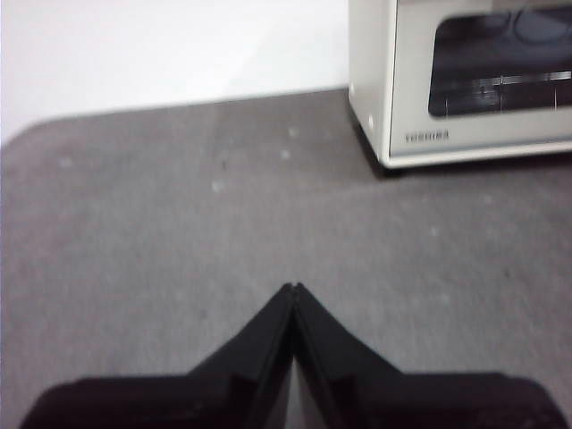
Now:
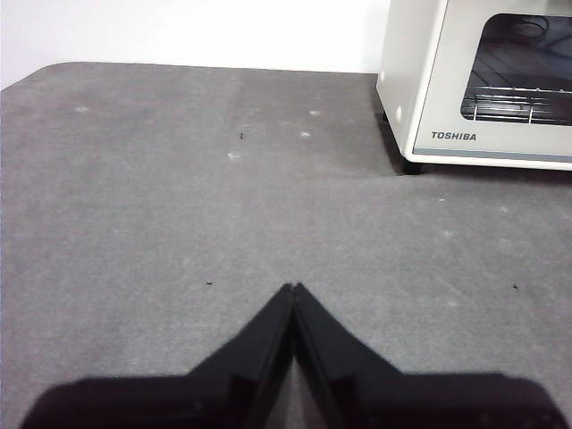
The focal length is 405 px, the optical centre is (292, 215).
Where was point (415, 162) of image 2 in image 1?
[393, 168]
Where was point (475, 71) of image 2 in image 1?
[437, 72]
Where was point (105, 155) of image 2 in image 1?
[93, 203]
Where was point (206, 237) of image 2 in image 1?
[197, 268]
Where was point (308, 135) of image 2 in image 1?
[289, 155]
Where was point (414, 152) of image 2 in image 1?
[391, 158]
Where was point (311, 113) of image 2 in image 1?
[290, 133]
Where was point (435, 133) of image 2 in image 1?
[408, 137]
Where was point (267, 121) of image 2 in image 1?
[248, 148]
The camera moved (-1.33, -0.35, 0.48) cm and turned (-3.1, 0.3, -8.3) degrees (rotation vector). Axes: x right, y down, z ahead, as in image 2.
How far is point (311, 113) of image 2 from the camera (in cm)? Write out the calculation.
In image 1: (290, 133)
Lens distortion: small
Corrected for the turn = (290, 133) rotated by (3.1, -0.3, 8.3) degrees = (301, 110)
Shift in x = 301 − 311 = -10 px
Pixels from centre = 301 − 292 = 9 px
Depth = (focal length × move right − pixels from centre × move ahead) / shift = (405 × (-1.33) − 9 × 0.48) / (-10) = (-538.65 − 4.32) / (-10) = -542.97 / (-10) = 54.3 cm
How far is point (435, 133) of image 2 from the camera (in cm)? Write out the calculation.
In image 1: (408, 137)
Lens distortion: small
Corrected for the turn = (408, 137) rotated by (3.1, -0.3, 8.3) degrees = (419, 132)
Shift in x = 419 − 435 = -16 px
Pixels from centre = 419 − 292 = 127 px
Depth = (focal length × move right − pixels from centre × move ahead) / shift = (405 × (-1.33) − 127 × 0.48) / (-16) = (-538.65 − 60.96) / (-16) = -599.61 / (-16) = 37.5 cm
